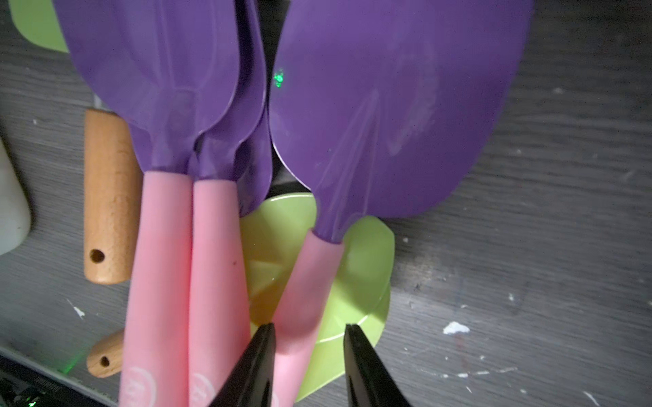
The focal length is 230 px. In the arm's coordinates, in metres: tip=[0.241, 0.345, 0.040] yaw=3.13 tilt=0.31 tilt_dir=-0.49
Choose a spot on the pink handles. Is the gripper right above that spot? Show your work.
Pink handles: at (155, 282)
Going straight down, the gripper lands at: (316, 335)
Offset right in the picture ≈ -0.058 m
Offset up in the picture ≈ 0.025 m
Picture right, in the arm's axes = (cos(yaw), sin(yaw)) = (cos(3.13), sin(3.13)) = (-1.000, 0.012)
Picture up, in the arm's axes = (-sin(yaw), cos(yaw)) = (-0.012, -1.000)
Move = offset right · picture right + offset up · picture up = -0.058 · (-1.000, 0.012) + 0.025 · (-0.012, -1.000) = (0.058, -0.026) m
Goal = tip + move = (0.241, 0.345) + (0.058, -0.026) = (0.299, 0.319) m
Distance to move = √(0.058² + (-0.026)²) = 0.064 m
Lined up (within 0.02 m)? 0.064 ≥ 0.02, so no
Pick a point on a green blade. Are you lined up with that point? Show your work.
Green blade: at (367, 267)
Going straight down, the gripper lands at: (316, 335)
Offset right in the picture ≈ 0.018 m
Offset up in the picture ≈ 0.023 m
Picture right, in the arm's axes = (cos(yaw), sin(yaw)) = (cos(3.13), sin(3.13)) = (-1.000, 0.012)
Picture up, in the arm's axes = (-sin(yaw), cos(yaw)) = (-0.012, -1.000)
Move = offset right · picture right + offset up · picture up = 0.018 · (-1.000, 0.012) + 0.023 · (-0.012, -1.000) = (-0.018, -0.023) m
Goal = tip + move = (0.241, 0.345) + (-0.018, -0.023) = (0.223, 0.322) m
Distance to move = √((-0.018)² + (-0.023)²) = 0.029 m
Lined up (within 0.02 m)? 0.029 ≥ 0.02, so no
